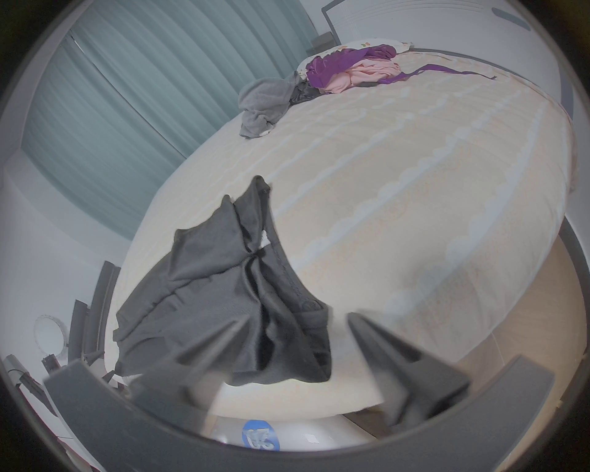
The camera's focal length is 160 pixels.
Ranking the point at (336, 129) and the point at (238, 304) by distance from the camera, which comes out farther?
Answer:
point at (336, 129)
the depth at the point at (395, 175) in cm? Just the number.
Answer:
13.4
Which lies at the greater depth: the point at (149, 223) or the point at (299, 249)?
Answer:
point at (149, 223)
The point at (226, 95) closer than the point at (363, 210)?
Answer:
nope
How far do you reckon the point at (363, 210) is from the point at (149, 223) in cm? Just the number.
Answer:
89.6
